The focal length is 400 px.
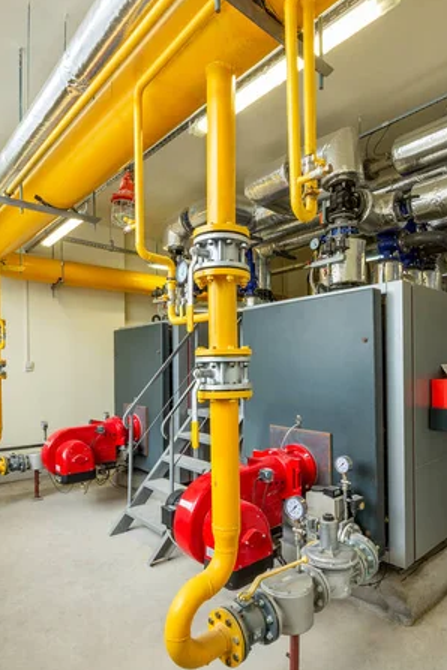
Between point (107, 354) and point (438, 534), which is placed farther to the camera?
point (107, 354)

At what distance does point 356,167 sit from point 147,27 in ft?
5.76

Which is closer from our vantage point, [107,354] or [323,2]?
[323,2]

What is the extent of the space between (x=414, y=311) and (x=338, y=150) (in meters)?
1.29

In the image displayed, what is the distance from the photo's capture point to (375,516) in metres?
1.92

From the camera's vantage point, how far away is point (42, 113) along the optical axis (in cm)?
200

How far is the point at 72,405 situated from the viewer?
16.5 ft

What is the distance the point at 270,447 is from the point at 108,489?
8.09ft

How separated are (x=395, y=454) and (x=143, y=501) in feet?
6.90

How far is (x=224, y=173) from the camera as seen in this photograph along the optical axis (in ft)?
4.53

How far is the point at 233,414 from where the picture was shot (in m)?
1.38

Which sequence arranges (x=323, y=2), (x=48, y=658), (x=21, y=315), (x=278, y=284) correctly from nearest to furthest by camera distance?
(x=323, y=2) < (x=48, y=658) < (x=21, y=315) < (x=278, y=284)

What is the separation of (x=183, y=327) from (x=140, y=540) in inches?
77.3

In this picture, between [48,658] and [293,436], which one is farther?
[293,436]

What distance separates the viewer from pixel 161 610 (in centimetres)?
202

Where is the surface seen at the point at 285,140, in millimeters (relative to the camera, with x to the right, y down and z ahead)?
(522, -1610, 3458)

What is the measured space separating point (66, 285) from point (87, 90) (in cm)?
354

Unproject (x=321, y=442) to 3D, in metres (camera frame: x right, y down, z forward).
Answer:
(0.54, 0.60, 2.16)

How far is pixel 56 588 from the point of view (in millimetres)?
2271

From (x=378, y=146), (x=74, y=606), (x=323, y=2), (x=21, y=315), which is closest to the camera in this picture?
(x=323, y=2)

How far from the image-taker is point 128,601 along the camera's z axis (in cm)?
212

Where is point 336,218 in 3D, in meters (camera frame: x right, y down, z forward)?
(0.75, -0.76, 2.70)

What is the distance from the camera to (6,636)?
6.04 ft
